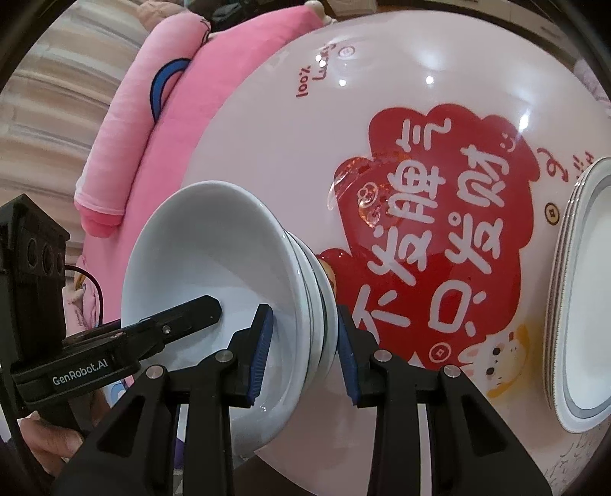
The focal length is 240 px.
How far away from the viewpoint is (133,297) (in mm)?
136

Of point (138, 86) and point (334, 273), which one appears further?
point (138, 86)

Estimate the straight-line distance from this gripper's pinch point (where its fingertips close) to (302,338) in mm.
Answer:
47

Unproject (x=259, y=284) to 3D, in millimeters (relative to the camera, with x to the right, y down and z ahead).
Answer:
(-24, 19, 136)

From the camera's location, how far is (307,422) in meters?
0.147

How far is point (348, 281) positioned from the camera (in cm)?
14.4

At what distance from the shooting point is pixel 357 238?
0.472 ft

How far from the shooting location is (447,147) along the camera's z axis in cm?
11.7

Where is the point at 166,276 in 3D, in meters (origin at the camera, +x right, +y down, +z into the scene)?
(-0.095, 0.018, 0.147)

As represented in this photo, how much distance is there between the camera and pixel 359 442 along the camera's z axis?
12.4cm

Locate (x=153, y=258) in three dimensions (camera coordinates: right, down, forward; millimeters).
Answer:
(-102, 4, 140)

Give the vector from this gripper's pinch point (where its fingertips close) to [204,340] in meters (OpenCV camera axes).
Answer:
(-0.066, 0.024, 0.013)

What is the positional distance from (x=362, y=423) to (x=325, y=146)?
7.86 inches

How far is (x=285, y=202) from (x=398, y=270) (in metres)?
0.095

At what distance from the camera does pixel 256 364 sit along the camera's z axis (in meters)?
0.075

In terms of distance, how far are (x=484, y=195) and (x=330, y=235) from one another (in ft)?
0.340

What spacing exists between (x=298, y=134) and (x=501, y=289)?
0.182 m

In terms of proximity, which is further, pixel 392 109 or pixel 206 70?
pixel 206 70

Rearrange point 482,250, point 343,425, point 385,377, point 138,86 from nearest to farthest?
point 385,377 → point 482,250 → point 343,425 → point 138,86

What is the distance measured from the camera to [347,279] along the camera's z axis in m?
0.144

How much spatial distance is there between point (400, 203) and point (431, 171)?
30mm

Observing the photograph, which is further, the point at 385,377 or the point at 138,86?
the point at 138,86

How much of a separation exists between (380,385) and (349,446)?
0.120 m

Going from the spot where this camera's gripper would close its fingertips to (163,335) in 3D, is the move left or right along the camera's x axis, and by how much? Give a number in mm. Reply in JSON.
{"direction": "left", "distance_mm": 83}

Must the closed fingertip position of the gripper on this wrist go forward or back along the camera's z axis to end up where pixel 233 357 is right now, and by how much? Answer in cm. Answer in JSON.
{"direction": "back", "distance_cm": 5.6}

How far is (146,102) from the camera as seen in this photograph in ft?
1.773

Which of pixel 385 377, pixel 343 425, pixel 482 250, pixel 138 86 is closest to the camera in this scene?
pixel 385 377
